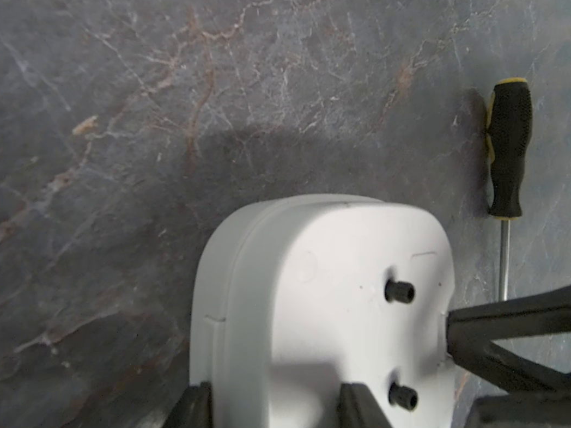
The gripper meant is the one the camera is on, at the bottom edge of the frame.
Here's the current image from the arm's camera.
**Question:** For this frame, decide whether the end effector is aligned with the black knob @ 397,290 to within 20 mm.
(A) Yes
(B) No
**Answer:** B

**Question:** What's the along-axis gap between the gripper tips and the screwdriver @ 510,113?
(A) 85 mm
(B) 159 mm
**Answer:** B

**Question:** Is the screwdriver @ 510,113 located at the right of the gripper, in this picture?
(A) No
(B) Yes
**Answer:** B

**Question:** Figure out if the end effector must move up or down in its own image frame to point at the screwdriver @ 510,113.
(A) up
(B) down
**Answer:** A

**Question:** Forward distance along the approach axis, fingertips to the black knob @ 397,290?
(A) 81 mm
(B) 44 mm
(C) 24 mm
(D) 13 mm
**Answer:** C

